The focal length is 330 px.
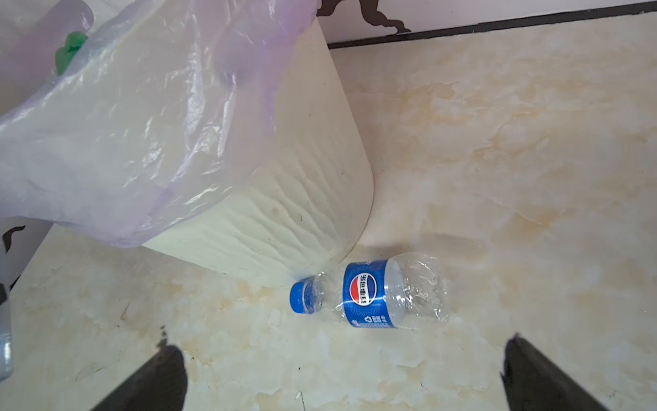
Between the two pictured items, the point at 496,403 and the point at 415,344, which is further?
the point at 415,344

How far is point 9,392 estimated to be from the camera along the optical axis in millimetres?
499

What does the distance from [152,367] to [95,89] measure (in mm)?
103

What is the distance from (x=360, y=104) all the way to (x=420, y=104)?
0.293 feet

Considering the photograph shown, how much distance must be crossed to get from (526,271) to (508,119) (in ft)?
0.554

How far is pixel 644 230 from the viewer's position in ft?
0.919

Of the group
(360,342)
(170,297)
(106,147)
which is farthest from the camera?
(170,297)

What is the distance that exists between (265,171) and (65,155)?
0.102 metres

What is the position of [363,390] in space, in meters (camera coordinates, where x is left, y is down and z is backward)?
(-0.034, 0.160, -0.322)

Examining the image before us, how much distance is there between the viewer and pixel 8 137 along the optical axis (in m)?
0.133

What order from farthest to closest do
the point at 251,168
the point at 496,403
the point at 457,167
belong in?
1. the point at 457,167
2. the point at 496,403
3. the point at 251,168

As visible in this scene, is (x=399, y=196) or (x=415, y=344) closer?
(x=415, y=344)

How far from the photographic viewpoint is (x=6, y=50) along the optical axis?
265 millimetres

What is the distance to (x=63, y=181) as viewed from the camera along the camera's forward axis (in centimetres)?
15.4

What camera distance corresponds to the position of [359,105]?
470 mm

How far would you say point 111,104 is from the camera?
135mm

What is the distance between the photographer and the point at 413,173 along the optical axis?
15.39 inches

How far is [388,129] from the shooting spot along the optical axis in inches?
17.02

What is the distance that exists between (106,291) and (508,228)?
1.792 ft

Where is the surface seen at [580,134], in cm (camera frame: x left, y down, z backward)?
(-27.0, -7.1, -33.2)

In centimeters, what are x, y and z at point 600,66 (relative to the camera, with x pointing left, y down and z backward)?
(-31.7, -15.1, -35.2)

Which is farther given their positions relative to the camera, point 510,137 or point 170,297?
point 170,297

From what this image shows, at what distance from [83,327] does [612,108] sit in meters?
0.719
